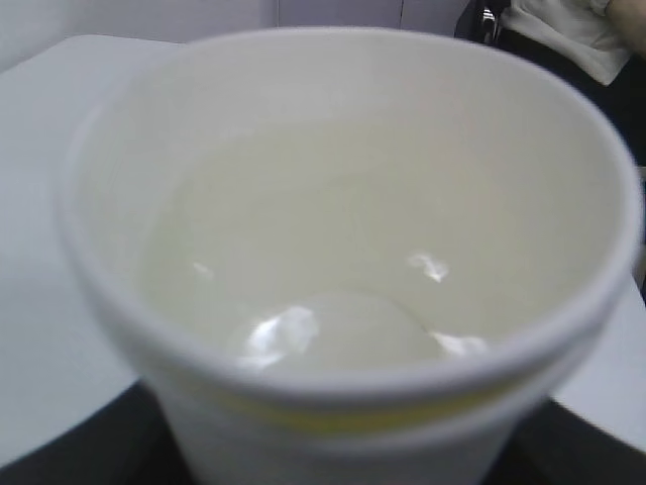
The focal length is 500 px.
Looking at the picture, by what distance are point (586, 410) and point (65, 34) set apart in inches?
27.85

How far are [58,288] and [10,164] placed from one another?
0.542ft

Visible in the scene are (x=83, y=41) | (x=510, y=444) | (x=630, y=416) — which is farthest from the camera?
(x=83, y=41)

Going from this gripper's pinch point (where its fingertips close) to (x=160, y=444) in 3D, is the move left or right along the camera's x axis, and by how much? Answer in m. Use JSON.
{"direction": "left", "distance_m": 0.025}

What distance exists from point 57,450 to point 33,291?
25.9cm

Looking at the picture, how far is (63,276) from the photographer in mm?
302

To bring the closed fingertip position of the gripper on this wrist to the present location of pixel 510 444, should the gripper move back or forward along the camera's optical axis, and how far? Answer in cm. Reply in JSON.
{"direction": "back", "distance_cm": 5.0}

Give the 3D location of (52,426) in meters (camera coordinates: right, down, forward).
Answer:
(-0.122, 0.090, 0.225)

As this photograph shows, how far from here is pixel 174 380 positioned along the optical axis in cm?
8.9

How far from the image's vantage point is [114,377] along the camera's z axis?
248 mm

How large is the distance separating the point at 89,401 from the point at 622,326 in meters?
0.294

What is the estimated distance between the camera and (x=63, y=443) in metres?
0.071

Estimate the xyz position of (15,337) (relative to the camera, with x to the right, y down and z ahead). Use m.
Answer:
(-0.163, 0.059, 0.265)

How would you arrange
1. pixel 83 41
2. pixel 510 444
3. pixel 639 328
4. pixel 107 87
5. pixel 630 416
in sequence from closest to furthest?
pixel 510 444, pixel 630 416, pixel 639 328, pixel 107 87, pixel 83 41

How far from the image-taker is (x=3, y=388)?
241mm

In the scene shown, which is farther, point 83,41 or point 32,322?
point 83,41

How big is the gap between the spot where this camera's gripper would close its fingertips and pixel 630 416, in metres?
0.208

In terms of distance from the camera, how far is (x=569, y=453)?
0.067m

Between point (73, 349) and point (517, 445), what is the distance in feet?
0.819

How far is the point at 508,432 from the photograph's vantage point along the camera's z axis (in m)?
0.073

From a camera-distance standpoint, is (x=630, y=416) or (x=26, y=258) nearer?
(x=630, y=416)

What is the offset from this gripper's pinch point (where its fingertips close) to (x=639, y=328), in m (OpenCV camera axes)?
(0.185, 0.029, 0.176)

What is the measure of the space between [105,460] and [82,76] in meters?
0.575

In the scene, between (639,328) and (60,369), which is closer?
(60,369)

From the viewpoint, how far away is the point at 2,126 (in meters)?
0.451

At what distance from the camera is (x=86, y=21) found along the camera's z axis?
67.9cm

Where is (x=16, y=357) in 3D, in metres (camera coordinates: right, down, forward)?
(-0.156, 0.067, 0.255)
